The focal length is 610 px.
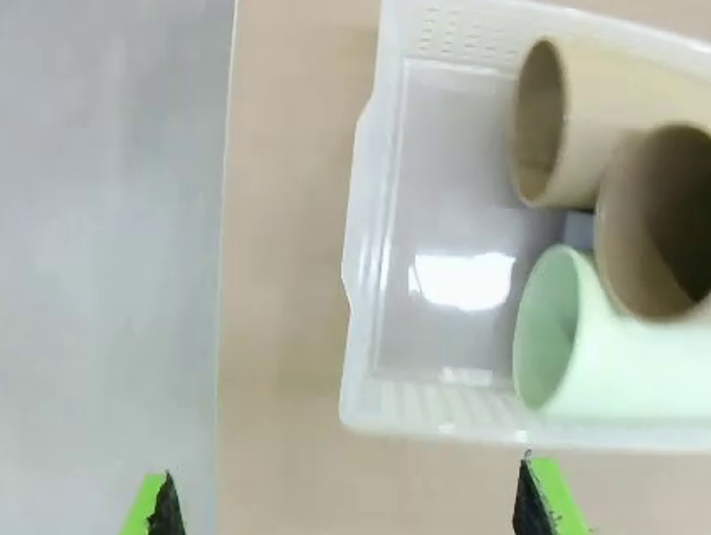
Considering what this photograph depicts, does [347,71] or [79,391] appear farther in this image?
[79,391]

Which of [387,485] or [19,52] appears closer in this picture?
[387,485]

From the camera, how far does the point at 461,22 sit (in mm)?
297

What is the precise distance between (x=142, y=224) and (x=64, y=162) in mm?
202

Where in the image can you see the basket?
[373, 189]

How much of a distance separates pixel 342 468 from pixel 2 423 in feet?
3.259

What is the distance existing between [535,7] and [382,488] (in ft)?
0.929

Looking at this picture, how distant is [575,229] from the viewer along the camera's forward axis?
1.103 feet

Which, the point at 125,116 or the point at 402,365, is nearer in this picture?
the point at 402,365

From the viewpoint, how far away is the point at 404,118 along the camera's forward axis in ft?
1.132

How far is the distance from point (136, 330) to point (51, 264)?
0.212 m

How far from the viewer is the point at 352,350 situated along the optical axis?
333mm

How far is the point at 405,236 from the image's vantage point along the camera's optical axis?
34.8cm

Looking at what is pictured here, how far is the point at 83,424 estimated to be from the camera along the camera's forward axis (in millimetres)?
1037

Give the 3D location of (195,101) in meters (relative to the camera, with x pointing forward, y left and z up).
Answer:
(1.004, 0.273, 0.288)

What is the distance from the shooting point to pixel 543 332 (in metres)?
0.318

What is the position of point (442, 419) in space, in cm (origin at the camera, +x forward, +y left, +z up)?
(33.5, -5.0, -8.5)

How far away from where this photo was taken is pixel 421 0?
11.03 inches
